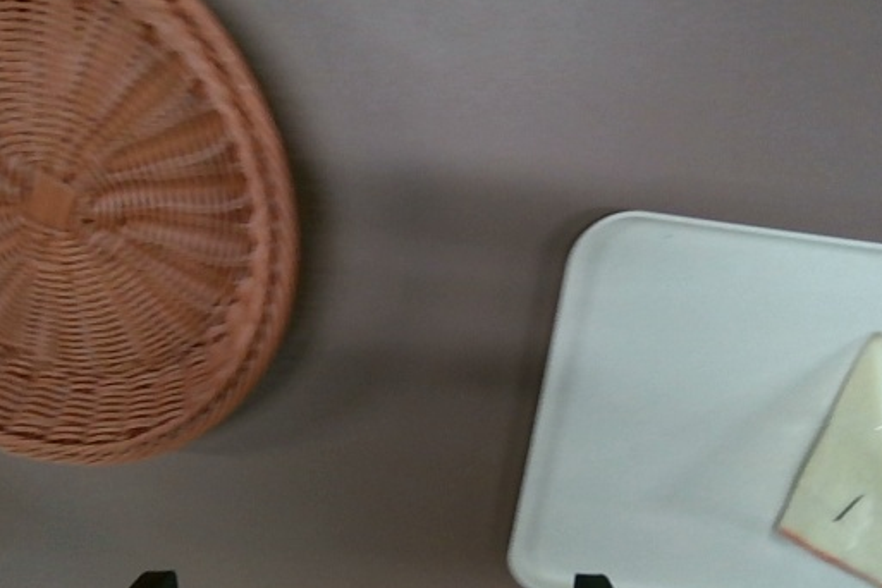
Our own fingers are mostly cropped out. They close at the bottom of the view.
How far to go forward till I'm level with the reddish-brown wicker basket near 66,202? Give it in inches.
around 9.0 in

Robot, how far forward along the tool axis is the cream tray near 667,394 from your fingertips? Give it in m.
around 0.242 m

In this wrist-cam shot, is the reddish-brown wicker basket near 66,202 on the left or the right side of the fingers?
left

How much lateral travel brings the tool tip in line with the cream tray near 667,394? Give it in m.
right 0.157 m

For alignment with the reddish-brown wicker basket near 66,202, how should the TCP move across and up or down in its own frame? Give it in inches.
left 7.5 in; up 4.3 in

